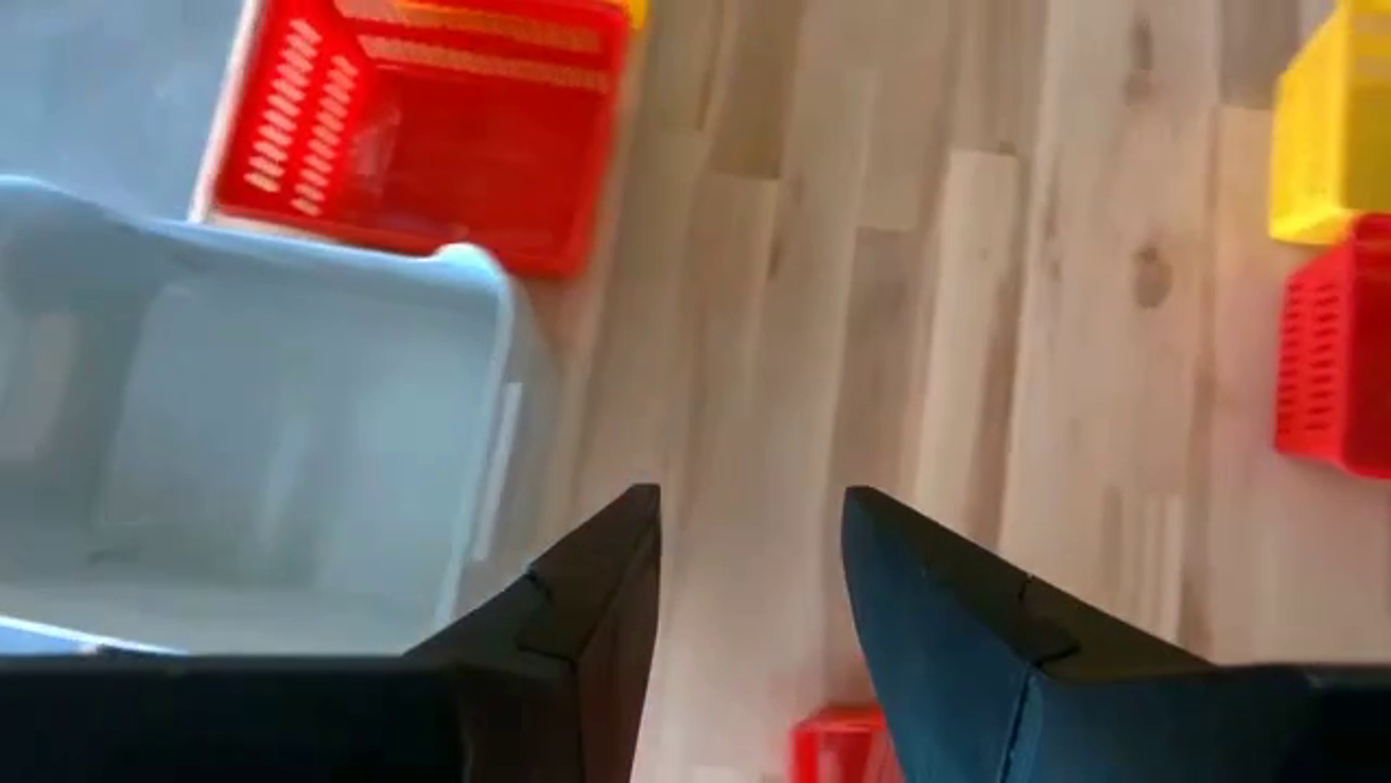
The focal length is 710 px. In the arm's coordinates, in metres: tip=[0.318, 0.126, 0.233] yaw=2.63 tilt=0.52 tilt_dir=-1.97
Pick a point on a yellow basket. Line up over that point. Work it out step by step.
Yellow basket: pixel (1331, 159)
Spot straight below the gripper: (754, 518)
Error right in the picture ≈ 0.259 m
Error up in the picture ≈ 0.157 m
Picture right, in the arm's axes = (cos(yaw), sin(yaw)) = (cos(2.63), sin(2.63)) = (-0.872, 0.490)
Picture up, in the arm's axes = (-sin(yaw), cos(yaw)) = (-0.490, -0.872)
Move = error right × picture right + error up × picture up = 0.259 × (-0.872, 0.490) + 0.157 × (-0.490, -0.872) = (-0.303, -0.010) m
New position = tip + move = (0.318, 0.126) + (-0.303, -0.010) = (0.015, 0.116) m
Length of the move = √((-0.303)² + (-0.010)²) = 0.303 m
Lined up before the move (within 0.02 m)? 0.303 ≥ 0.02, so no
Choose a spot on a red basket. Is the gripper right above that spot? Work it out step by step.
Red basket: pixel (422, 122)
Spot straight below the gripper: (754, 518)
Error right in the picture ≈ -0.165 m
Error up in the picture ≈ 0.198 m
Picture right, in the arm's axes = (cos(yaw), sin(yaw)) = (cos(2.63), sin(2.63)) = (-0.872, 0.490)
Picture up, in the arm's axes = (-sin(yaw), cos(yaw)) = (-0.490, -0.872)
Move = error right × picture right + error up × picture up = -0.165 × (-0.872, 0.490) + 0.198 × (-0.490, -0.872) = (0.047, -0.254) m
New position = tip + move = (0.318, 0.126) + (0.047, -0.254) = (0.365, -0.128) m
Length of the move = √(0.047² + (-0.254)²) = 0.258 m
Lined up (within 0.02 m)? 0.258 ≥ 0.02, so no
